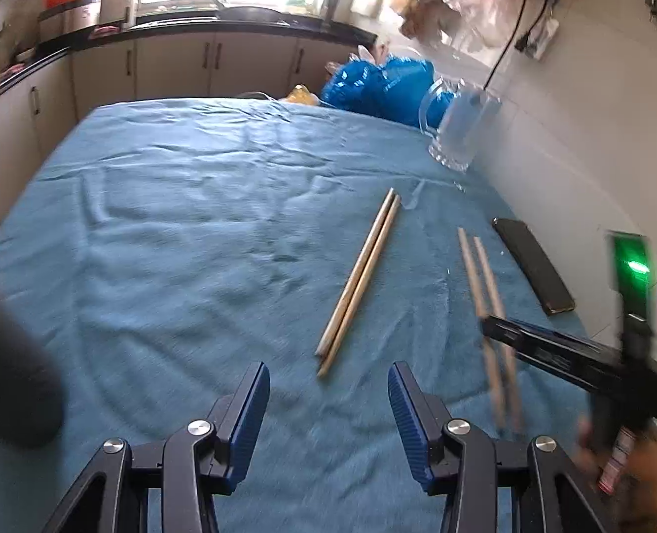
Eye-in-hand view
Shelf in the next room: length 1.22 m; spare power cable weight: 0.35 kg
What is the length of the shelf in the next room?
The shelf in the next room is 1.22 m long.
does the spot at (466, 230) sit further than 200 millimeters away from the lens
Yes.
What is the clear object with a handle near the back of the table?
A glass mug or jug
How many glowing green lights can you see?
One
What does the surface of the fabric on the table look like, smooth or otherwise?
Wrinkled and creased
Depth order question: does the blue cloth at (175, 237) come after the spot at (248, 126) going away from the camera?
No.
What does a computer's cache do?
It keeps frequently used data close at hand so it can be fetched more quickly.
